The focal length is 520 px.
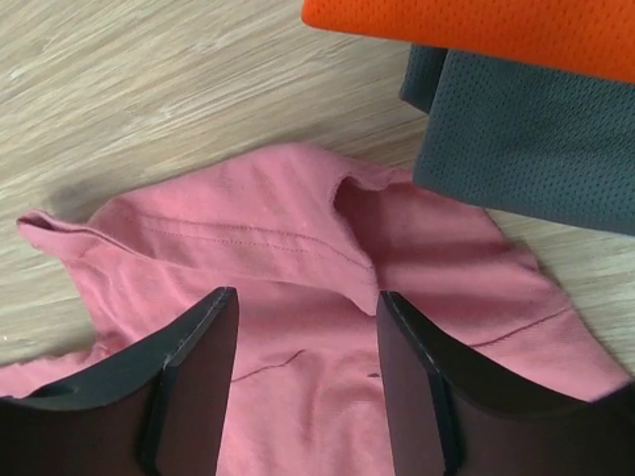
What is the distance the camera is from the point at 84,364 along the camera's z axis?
0.281 m

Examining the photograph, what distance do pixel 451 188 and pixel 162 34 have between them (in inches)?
5.76

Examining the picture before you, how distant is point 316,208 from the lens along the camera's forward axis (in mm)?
193

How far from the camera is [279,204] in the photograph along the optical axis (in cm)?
20.4

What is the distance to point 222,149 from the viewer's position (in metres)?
0.216

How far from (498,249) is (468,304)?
0.077ft

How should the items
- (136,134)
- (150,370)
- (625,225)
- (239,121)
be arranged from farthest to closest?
1. (136,134)
2. (239,121)
3. (625,225)
4. (150,370)

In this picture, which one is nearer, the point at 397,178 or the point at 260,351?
the point at 397,178

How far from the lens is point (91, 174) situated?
0.249 m

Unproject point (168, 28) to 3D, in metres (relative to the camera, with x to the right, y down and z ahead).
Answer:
(-0.062, -0.087, 0.211)

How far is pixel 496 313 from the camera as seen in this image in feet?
0.606

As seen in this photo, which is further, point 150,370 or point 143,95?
point 143,95

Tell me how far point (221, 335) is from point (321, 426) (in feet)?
0.405

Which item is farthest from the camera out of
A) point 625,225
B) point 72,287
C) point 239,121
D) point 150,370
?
point 72,287

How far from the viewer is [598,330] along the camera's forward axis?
175mm

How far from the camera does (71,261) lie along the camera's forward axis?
0.256 m

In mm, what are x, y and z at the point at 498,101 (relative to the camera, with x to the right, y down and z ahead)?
(42, -32, 119)

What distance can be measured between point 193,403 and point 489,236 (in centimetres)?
12.2

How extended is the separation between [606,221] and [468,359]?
0.053 meters

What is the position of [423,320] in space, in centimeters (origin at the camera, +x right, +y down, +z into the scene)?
(2.3, 1.8, 11.4)

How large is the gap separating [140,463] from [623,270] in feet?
0.522

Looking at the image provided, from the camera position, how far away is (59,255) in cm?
25.2

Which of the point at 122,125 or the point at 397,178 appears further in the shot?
the point at 122,125
